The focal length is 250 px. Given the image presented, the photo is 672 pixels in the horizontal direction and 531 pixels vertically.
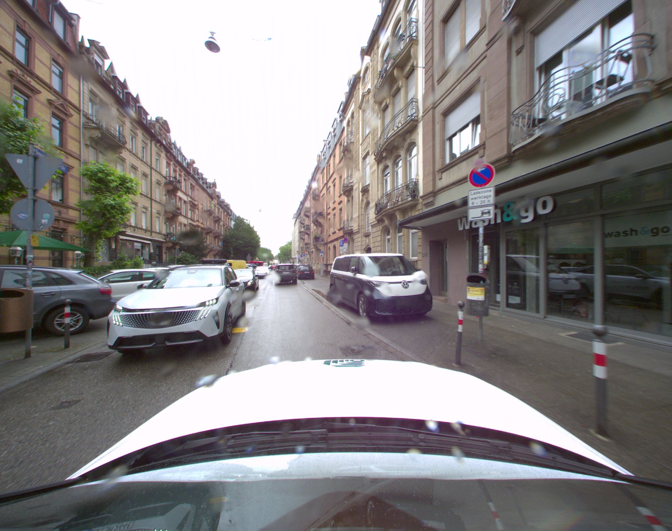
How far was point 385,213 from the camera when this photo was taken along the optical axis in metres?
13.4

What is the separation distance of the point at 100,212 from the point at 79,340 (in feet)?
47.3

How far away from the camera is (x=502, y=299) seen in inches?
270

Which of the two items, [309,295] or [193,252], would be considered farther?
[193,252]

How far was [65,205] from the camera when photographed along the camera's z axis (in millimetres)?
16903

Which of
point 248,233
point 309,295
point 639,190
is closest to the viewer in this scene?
point 639,190

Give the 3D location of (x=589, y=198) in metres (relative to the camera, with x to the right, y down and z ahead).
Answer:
(5.94, -1.53, 6.01)

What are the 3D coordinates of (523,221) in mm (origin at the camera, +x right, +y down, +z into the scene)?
(4172, -951, 5734)

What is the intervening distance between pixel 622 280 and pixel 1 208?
2202 cm

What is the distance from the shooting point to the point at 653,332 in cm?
450

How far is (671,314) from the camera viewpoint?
12.9 feet

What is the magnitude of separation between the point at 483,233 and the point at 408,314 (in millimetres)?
4107

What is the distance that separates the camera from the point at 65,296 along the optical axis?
5728 millimetres

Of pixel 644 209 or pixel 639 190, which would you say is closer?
pixel 644 209

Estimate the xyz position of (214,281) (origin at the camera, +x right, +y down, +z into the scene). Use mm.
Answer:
(-3318, 455, 6602)

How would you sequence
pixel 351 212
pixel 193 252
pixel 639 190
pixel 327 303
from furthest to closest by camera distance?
pixel 193 252 > pixel 351 212 > pixel 327 303 > pixel 639 190

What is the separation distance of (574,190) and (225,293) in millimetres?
7605

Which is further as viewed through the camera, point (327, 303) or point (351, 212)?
point (351, 212)

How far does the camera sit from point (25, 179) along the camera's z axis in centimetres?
455

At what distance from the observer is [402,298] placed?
648cm

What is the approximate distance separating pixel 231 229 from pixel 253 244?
23.2 feet

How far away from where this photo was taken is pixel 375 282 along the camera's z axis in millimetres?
6603

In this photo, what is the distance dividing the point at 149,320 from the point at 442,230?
8.95m
